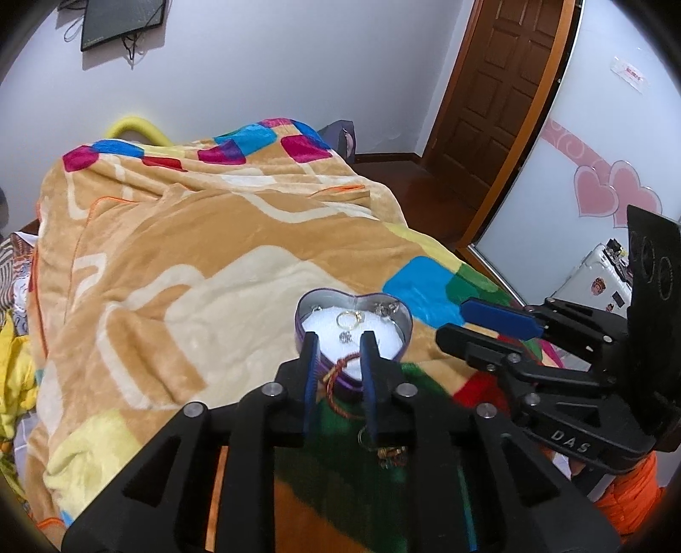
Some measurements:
Operator: Could you check if the surface at <261, 405> is closer to the camera than 3 centimeters?
A: No
B: Yes
Robot: A
Operator: Could you check if the surface at <357, 147> is closer to the camera than 70 centimeters?
A: Yes
B: No
Robot: B
Operator: Could you check if the surface at <347, 111> is closer to the camera than 70 centimeters?
A: No
B: Yes
Robot: A
Operator: Could you check if the surface at <523, 91> is closer to the camera than 220 centimeters?
A: Yes
B: No
Robot: A
Operator: Could you check if the surface at <258, 152> is closer to the camera than 30 centimeters?
A: No
B: Yes
Robot: A
Operator: Could you check if the surface at <304, 224> is closer to the camera than 10 centimeters?
A: No
B: Yes
Robot: A
Operator: Could you estimate how far the surface at <118, 285> is from the camera?
A: 21.1 centimeters
B: 13.8 centimeters
Robot: A
